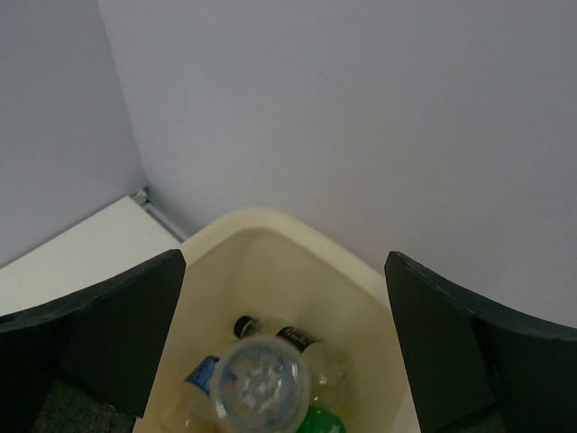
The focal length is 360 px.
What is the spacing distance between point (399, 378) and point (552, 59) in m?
0.22

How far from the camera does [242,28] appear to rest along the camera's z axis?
0.29 m

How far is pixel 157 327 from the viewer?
12.4cm

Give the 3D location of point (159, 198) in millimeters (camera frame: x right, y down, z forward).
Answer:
(-251, -29, 644)

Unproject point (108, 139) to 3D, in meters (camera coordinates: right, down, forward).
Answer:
(-0.280, -0.111, 0.522)

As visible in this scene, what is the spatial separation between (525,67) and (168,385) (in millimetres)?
406

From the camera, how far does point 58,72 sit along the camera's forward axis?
0.41 m

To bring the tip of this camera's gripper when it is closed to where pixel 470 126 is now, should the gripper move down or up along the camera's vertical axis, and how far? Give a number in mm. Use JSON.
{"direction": "up", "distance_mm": 74}

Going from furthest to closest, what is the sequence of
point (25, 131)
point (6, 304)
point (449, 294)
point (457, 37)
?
1. point (6, 304)
2. point (25, 131)
3. point (457, 37)
4. point (449, 294)

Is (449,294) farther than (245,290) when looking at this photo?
No

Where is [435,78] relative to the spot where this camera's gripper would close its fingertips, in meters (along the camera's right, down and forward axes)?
(0.092, -0.103, 0.067)

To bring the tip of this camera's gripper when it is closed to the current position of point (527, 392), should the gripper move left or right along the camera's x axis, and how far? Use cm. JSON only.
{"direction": "right", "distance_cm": 4.5}

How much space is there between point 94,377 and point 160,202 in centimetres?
59.9

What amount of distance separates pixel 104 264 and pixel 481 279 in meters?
0.51

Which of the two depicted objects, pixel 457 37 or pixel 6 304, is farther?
pixel 6 304

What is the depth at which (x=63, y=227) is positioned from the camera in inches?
21.74

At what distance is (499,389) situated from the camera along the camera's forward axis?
0.214 ft

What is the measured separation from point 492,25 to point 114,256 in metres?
0.55

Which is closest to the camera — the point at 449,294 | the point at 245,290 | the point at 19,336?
the point at 19,336

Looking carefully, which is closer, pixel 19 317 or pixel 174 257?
pixel 19 317

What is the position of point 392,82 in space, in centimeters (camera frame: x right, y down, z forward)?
(6.4, -8.8, 23.6)

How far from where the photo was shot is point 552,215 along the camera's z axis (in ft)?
0.72

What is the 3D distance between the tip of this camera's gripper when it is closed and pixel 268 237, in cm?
16.5

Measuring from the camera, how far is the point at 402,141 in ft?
0.84

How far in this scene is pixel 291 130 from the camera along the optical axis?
0.32m

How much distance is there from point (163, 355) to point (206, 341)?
9.4 cm

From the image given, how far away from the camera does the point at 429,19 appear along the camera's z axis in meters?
0.20
